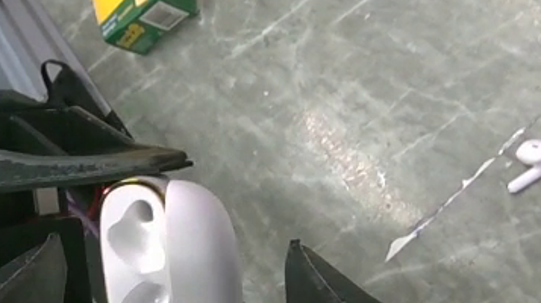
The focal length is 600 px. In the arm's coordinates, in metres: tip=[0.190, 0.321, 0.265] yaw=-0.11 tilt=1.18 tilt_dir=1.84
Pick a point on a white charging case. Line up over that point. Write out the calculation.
White charging case: at (168, 240)
Spot straight below the gripper: (185, 257)
Offset right in the image ≈ -0.004 m
Offset up in the image ≈ 0.005 m
Image right, in the arm's axes = (cos(yaw), sin(yaw)) = (cos(-0.11), sin(-0.11)) = (0.994, -0.110)
Image up, in the arm's axes = (-sin(yaw), cos(yaw)) = (0.110, 0.994)
Move = offset right * image right + offset up * image up = -0.004 * (0.994, -0.110) + 0.005 * (0.110, 0.994) = (-0.003, 0.005) m
New position = tip + move = (0.190, 0.321) + (-0.003, 0.005) = (0.187, 0.326) m
Length of the move = sqrt((-0.003)^2 + 0.005^2) = 0.006 m
Lined up before the move (within 0.02 m)? 0.006 < 0.02, so yes
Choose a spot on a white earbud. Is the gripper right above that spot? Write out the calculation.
White earbud: at (535, 152)
Spot straight below the gripper: (185, 257)
Offset right in the image ≈ 0.032 m
Offset up in the image ≈ 0.060 m
Image right, in the arm's axes = (cos(yaw), sin(yaw)) = (cos(-0.11), sin(-0.11)) = (0.994, -0.110)
Image up, in the arm's axes = (-sin(yaw), cos(yaw)) = (0.110, 0.994)
Move = offset right * image right + offset up * image up = 0.032 * (0.994, -0.110) + 0.060 * (0.110, 0.994) = (0.038, 0.056) m
New position = tip + move = (0.190, 0.321) + (0.038, 0.056) = (0.228, 0.377) m
Length of the move = sqrt(0.038^2 + 0.056^2) = 0.068 m
Lined up (within 0.02 m)? 0.068 >= 0.02, so no
